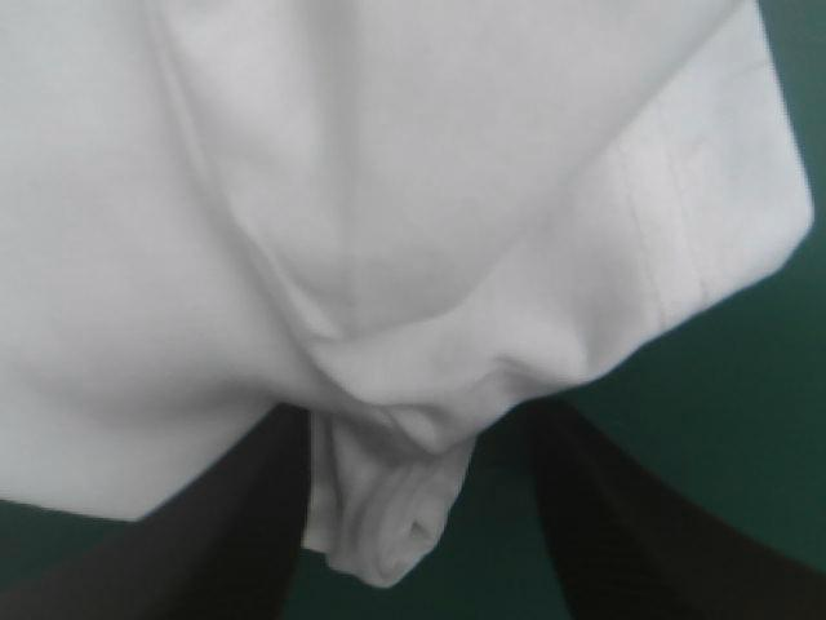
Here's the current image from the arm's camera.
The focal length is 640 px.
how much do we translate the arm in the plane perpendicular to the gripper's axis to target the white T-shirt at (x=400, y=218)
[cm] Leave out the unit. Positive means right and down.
-0.3, -5.2
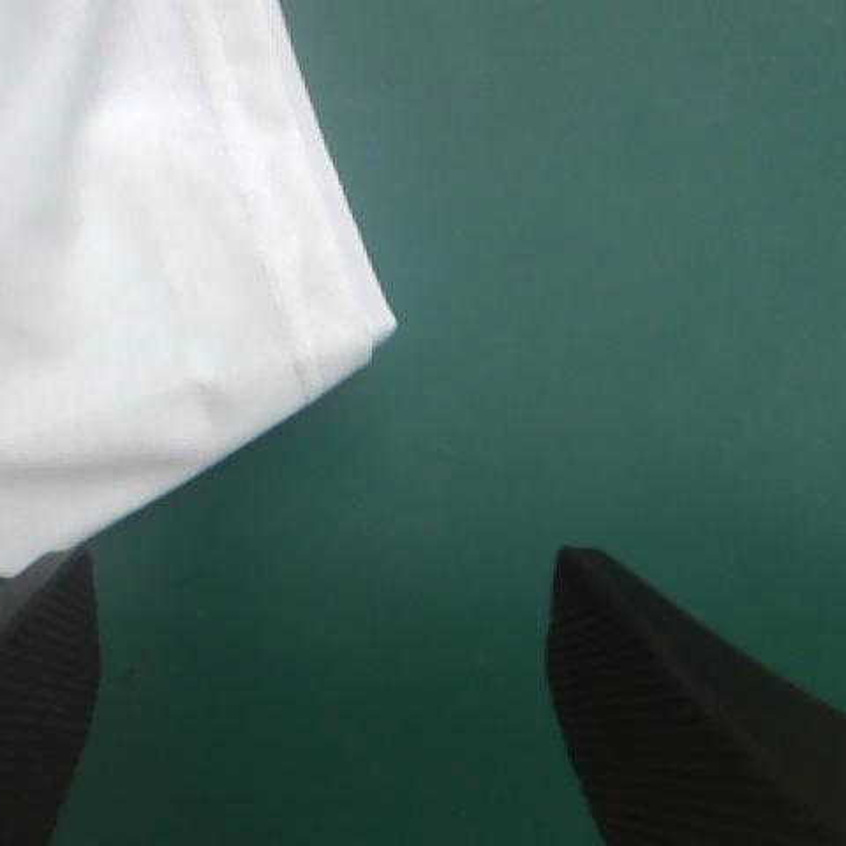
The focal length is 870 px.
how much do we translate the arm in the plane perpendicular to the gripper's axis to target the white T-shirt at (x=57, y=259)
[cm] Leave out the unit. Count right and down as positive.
-6.6, -2.3
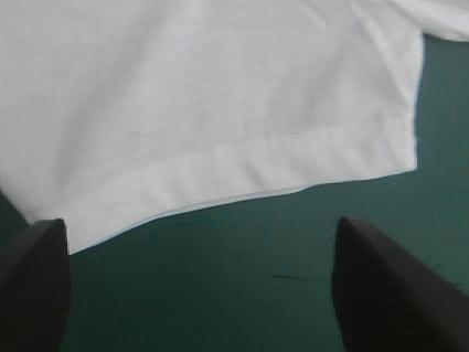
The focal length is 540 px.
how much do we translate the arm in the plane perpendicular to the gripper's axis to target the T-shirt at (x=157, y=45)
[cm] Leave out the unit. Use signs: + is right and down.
-1.7, -1.9
